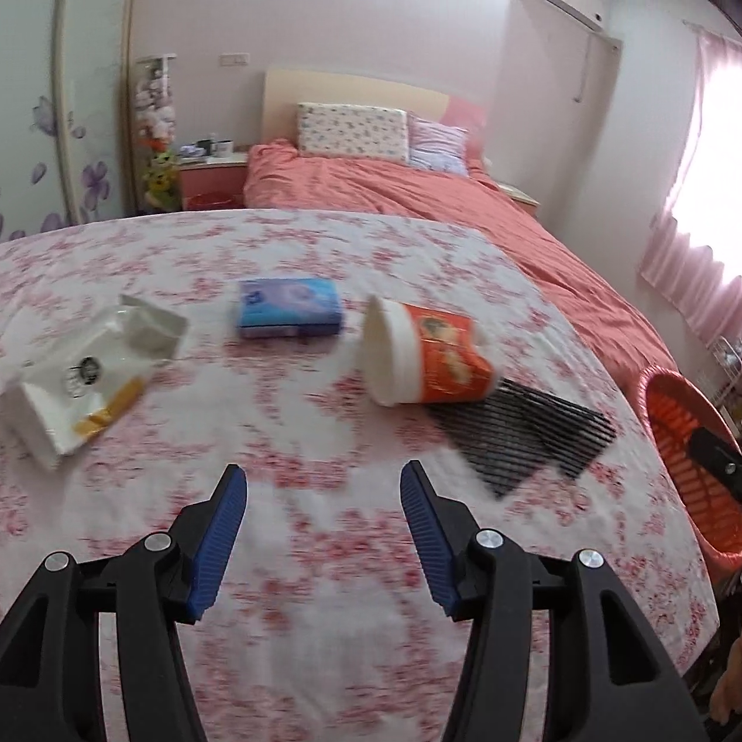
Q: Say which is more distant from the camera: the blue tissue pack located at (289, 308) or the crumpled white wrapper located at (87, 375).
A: blue tissue pack
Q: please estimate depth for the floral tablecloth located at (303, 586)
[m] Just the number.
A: 0.137
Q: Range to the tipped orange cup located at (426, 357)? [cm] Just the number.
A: 19.1
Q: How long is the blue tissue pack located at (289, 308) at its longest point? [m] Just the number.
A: 0.072
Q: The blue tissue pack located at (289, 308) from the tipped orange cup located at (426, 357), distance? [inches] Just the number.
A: 3.9
